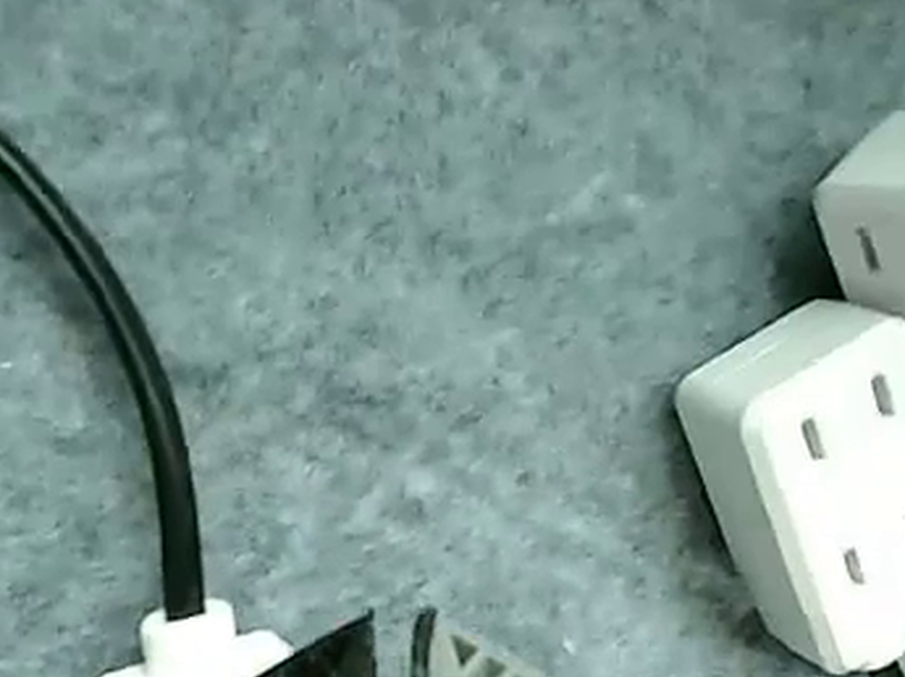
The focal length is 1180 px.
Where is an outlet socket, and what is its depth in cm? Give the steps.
Location: (861, 476)
Edge pixels: (776, 323), (900, 655)
Span in pixels = sqrt((900 - 776)^2 + (655 - 323)^2) = 354 px
Actual span ≈ 5.3 cm
Distance = focal length * actual span / span in pixels = 1180 * 5.3 / 354 = 17.7 cm
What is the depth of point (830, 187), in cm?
16.4
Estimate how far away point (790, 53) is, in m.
0.172
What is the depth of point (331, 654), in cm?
12.0
